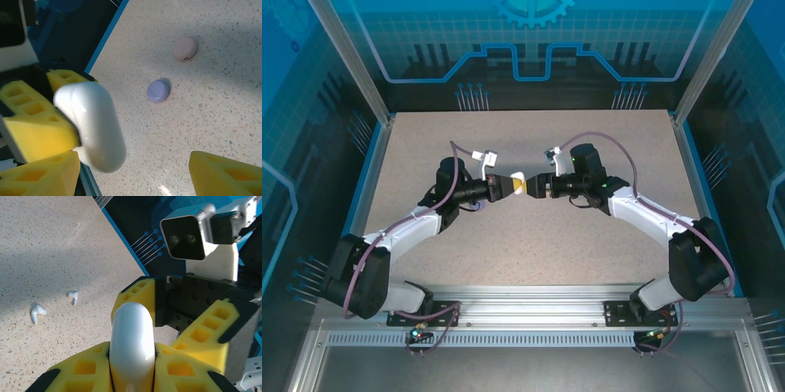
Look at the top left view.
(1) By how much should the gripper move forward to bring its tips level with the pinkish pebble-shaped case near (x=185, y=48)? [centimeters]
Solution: 25.2 centimeters
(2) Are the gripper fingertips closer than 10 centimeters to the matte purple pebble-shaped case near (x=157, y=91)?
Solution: Nope
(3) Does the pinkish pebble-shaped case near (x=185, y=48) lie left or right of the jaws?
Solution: Right
